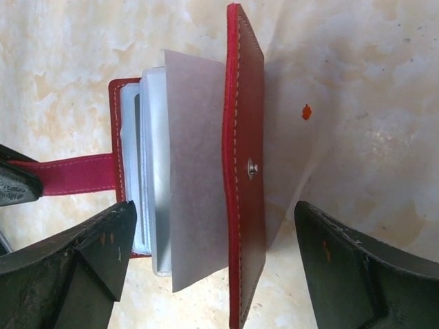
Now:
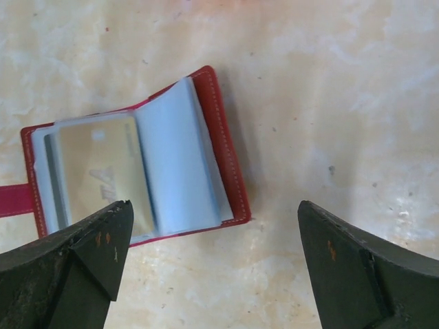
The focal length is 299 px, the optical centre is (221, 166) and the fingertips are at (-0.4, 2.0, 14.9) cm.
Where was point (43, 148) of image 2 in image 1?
[131, 110]
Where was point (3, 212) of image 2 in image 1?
[82, 187]
